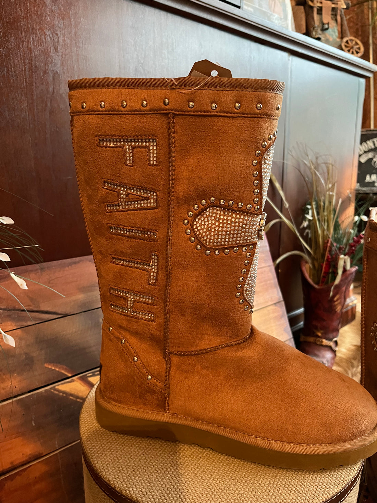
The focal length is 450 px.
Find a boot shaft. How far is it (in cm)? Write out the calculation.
Position in the image: (175, 205)
Edges: (162, 379), (172, 82)
Apparent span = √((172 − 162)² + (379 − 82)²) = 297 px
Physical span ≈ 27.0 cm
Depth = focal length × physical span / apparent span = 450 × 27.0 / 297 = 40.9 cm
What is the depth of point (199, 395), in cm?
43.6
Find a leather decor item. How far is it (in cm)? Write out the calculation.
Position in the image: (324, 315)
Edges: (317, 359), (345, 271)
Apparent span = √((345 − 317)² + (359 − 271)²) = 92 px
Physical span ≈ 17.8 cm
Depth = focal length × physical span / apparent span = 450 × 17.8 / 92 = 87.1 cm
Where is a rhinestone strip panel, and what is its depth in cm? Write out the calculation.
Position in the image: (226, 227)
Edges: (192, 226), (256, 228)
Apparent span = √((256 − 192)² + (228 − 226)²) = 64 px
Physical span ≈ 5.8 cm
Depth = focal length × physical span / apparent span = 450 × 5.8 / 64 = 40.8 cm
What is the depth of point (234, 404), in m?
0.43
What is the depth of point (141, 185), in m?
0.41
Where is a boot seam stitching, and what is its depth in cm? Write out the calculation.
Position in the image: (168, 253)
Edges: (166, 408), (172, 115)
Apparent span = √((172 − 166)² + (408 − 115)²) = 293 px
Physical span ≈ 25.9 cm
Depth = focal length × physical span / apparent span = 450 × 25.9 / 293 = 39.8 cm
